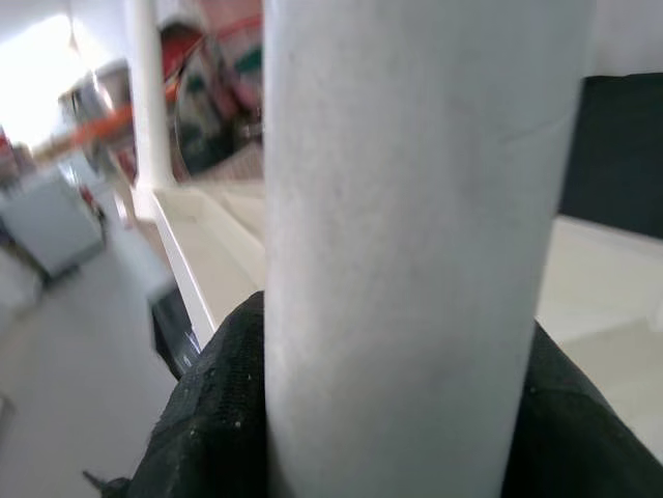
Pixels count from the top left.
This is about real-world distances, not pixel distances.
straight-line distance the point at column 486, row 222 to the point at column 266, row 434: 4.3 centimeters
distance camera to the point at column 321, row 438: 5.7 centimeters
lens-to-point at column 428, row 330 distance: 5.5 centimeters
